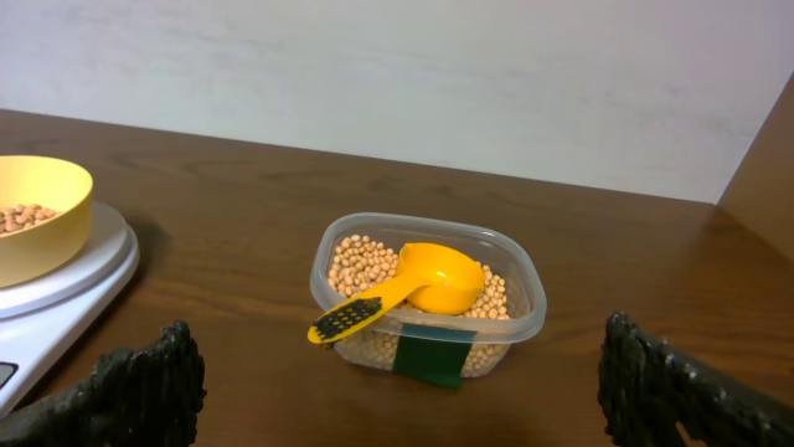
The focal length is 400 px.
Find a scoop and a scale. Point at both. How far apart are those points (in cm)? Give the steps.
Scoop: at (439, 278), depth ≈ 28.4 cm
Scale: at (51, 306), depth ≈ 26.9 cm
Offset across the image ≈ 26.4 cm
Depth offset = 28.4 − 26.9 = 1.5 cm
Distance = √(offset across the image² + depth offset²) = √(26.4² + 1.5²) = 26.4 cm
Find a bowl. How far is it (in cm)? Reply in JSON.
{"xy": [42, 180], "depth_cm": 30.9}
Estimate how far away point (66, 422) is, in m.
0.063
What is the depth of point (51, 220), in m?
0.250
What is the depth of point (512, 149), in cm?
60.5
